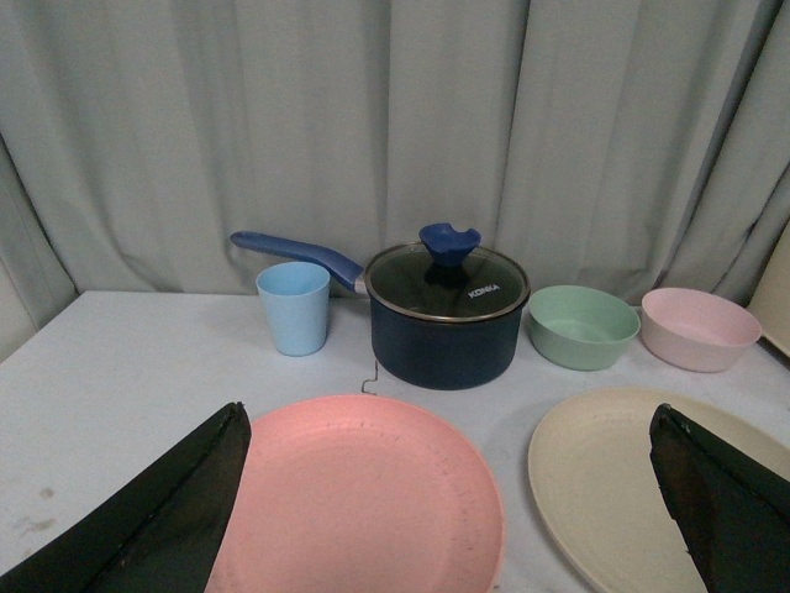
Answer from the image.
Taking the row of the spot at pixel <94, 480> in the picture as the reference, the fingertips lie above it.
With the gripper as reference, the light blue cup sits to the left.
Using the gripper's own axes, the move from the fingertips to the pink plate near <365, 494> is 31 mm to the left, 254 mm down and 183 mm forward.
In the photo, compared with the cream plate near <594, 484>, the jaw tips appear higher.
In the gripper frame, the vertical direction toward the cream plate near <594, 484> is down.
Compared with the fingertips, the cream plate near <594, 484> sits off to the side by 153 mm to the right.
